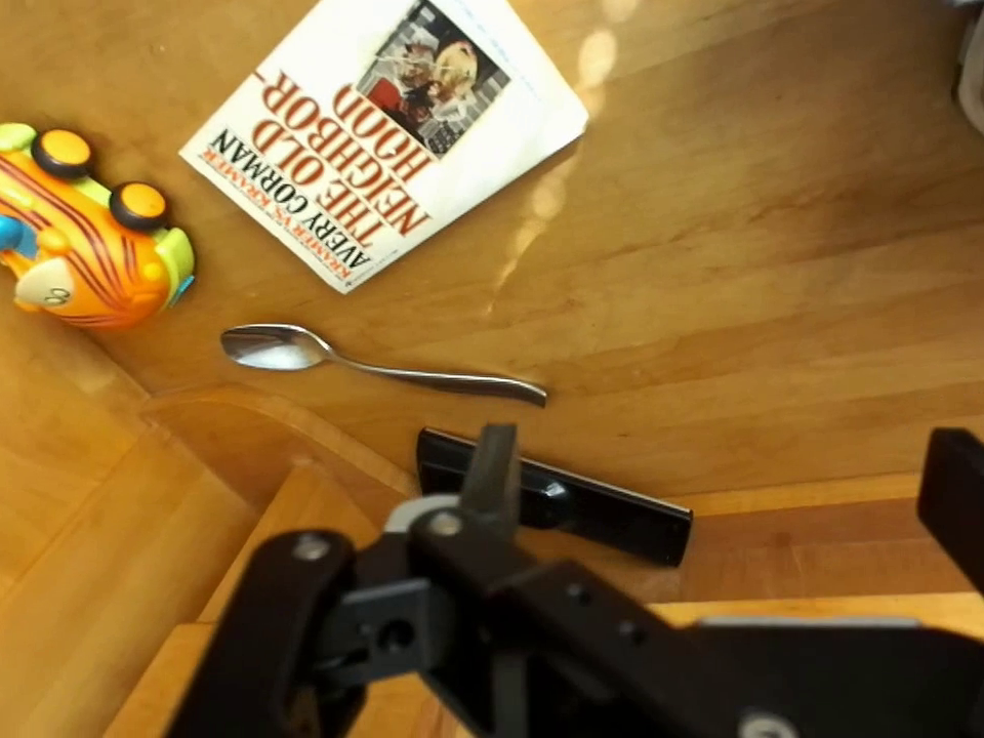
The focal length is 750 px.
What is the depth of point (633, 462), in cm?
49.5
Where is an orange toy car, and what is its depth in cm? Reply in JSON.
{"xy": [79, 232], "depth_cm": 39.6}
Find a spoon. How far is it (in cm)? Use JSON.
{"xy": [278, 347], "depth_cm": 47.1}
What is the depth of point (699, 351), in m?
0.42
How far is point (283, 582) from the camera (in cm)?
10.0
